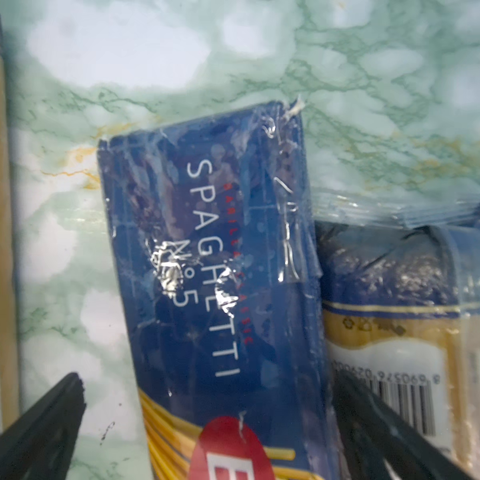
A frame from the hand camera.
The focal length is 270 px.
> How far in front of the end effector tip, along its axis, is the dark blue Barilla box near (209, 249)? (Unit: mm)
17
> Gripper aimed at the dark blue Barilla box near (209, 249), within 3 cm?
No.
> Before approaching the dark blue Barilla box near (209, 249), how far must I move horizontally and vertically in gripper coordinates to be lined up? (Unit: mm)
right: 3, then up: 42
